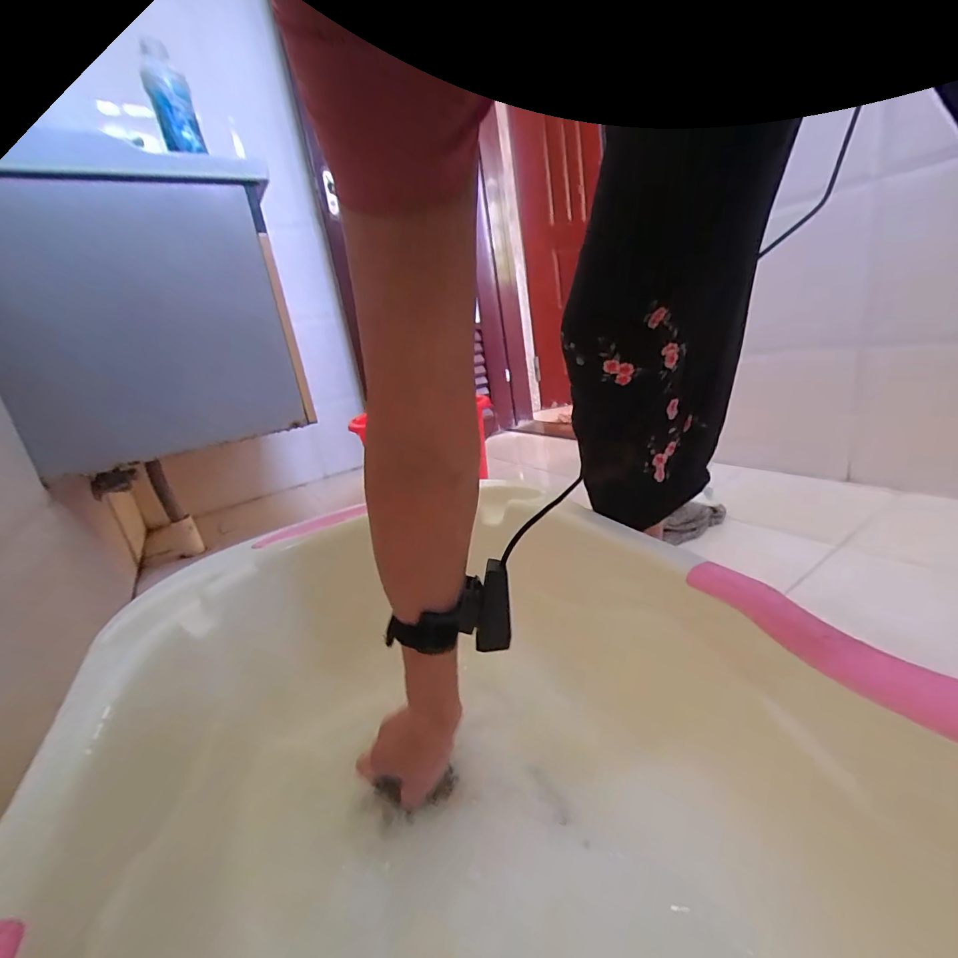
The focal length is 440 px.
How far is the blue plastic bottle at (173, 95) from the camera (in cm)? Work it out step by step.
Edges: (148, 37), (192, 153)
Actual span ≈ 21.5 cm
Apparent span = √((192 - 148)² + (153 - 37)²) = 124 px
Distance = focal length × actual span / apparent span = 440 × 21.5 / 124 = 76.3 cm
